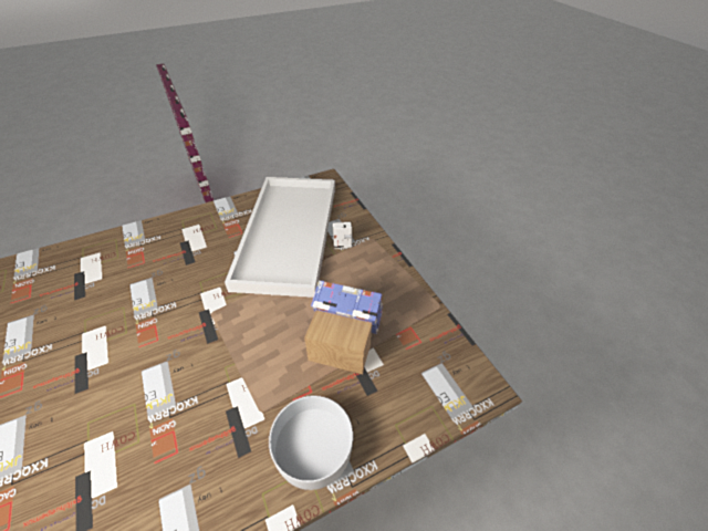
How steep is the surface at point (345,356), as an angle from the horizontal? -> around 90 degrees
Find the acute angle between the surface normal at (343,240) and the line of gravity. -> around 90 degrees
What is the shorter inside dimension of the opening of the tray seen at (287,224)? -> around 15.8 cm
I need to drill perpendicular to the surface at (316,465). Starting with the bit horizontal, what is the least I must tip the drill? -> around 90 degrees
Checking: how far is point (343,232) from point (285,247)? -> around 13.0 cm
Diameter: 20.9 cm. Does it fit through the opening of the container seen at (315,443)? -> no
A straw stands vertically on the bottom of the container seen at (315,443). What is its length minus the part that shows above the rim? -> around 4.1 cm
